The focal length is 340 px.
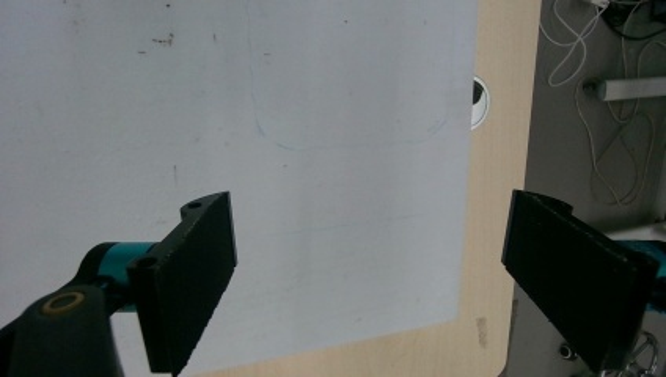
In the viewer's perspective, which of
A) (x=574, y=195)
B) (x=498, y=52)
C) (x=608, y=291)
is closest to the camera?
(x=608, y=291)

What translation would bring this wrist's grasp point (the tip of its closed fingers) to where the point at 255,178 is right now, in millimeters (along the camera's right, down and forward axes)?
(-73, -15, 173)

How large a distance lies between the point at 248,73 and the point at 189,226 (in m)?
0.217

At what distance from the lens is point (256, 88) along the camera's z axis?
0.889ft

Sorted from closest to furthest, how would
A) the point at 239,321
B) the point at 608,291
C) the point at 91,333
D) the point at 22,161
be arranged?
the point at 91,333, the point at 608,291, the point at 22,161, the point at 239,321

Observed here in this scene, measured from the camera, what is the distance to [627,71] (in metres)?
1.233

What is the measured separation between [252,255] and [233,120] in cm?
11.6

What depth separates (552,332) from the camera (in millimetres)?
1386

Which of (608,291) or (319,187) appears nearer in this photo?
(608,291)

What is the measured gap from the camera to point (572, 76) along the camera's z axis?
1170 mm

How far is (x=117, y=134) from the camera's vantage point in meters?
0.249

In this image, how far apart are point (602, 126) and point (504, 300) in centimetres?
119.3

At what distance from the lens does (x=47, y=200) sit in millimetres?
244

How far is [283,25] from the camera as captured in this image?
26.7cm

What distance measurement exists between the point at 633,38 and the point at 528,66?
127.7 centimetres

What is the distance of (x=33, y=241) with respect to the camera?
0.809ft

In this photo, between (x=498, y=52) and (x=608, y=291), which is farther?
(x=498, y=52)

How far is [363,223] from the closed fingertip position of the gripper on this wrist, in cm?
21.3

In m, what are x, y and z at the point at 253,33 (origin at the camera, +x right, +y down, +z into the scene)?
(-0.061, -0.119, 0.262)

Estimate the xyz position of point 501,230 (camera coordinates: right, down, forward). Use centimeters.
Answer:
(19.9, 4.9, 39.9)

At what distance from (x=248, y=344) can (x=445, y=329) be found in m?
0.230

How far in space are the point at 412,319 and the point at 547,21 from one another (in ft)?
3.876

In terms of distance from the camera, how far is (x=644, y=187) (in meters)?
1.371

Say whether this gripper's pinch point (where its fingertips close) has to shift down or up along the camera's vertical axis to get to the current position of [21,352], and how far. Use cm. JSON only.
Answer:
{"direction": "down", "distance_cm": 1.6}

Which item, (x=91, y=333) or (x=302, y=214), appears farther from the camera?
(x=302, y=214)

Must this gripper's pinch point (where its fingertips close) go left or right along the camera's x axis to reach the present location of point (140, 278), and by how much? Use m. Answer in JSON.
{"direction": "left", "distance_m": 0.044}

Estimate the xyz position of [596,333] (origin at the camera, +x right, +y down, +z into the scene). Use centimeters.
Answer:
(5.8, 3.2, 7.4)
